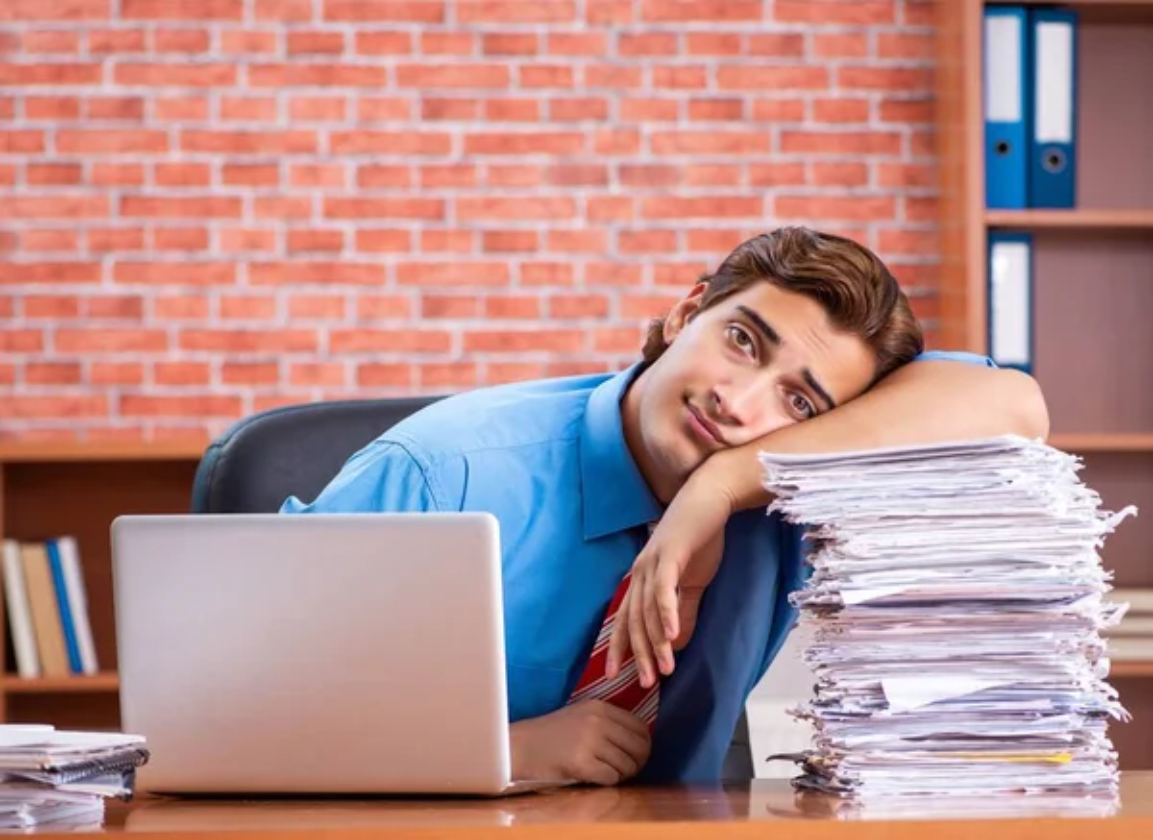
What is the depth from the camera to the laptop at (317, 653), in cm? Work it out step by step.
Opposite edges: (116, 651), (505, 651)
Real span parallel to the image plane: about 29.3 cm
Span in the image = 505 - 116 = 389 px
Focal length: about 2430 px
Depth = focal length * real span / span in the image = 2430 * 29.3 / 389 = 183.0 cm
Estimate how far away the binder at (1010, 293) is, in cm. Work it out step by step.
Opposite edges: (1010, 232), (1010, 367)
Real span parallel to the image plane: about 22.2 cm
Span in the image = 367 - 232 = 135 px
Depth = focal length * real span / span in the image = 2430 * 22.2 / 135 = 399.6 cm
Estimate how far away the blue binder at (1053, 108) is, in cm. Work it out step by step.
Opposite edges: (1053, 8), (1052, 207)
Real span parallel to the image plane: about 32.2 cm
Span in the image = sqrt((1053 - 1052)^2 + (207 - 8)^2) = 199 px
Depth = focal length * real span / span in the image = 2430 * 32.2 / 199 = 393.2 cm
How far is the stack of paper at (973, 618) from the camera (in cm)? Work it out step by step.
Opposite edges: (774, 509), (1135, 509)
Real span parallel to the image plane: about 27.8 cm
Span in the image = 1135 - 774 = 361 px
Depth = focal length * real span / span in the image = 2430 * 27.8 / 361 = 187.1 cm
